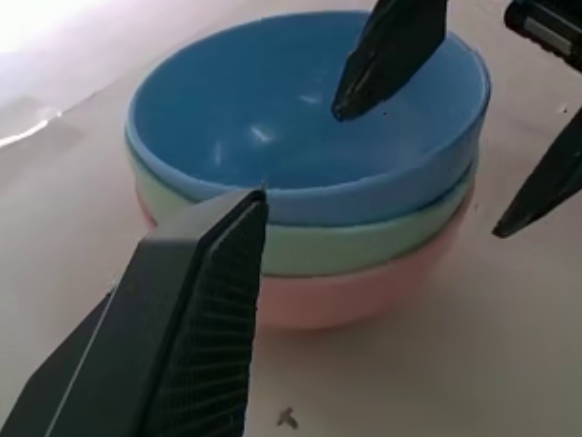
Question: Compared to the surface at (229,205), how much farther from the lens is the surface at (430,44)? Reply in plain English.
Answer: Behind the surface at (229,205), at a greater camera distance, sits the surface at (430,44), by 15.6 centimetres.

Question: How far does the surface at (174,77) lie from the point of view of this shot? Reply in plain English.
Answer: The camera sees the surface at (174,77) at a depth of 29.4 centimetres.

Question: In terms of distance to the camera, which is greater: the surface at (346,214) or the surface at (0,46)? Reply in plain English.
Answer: Comparing how far the surface at (346,214) and the surface at (0,46) are from the camera, the farther is the surface at (0,46).

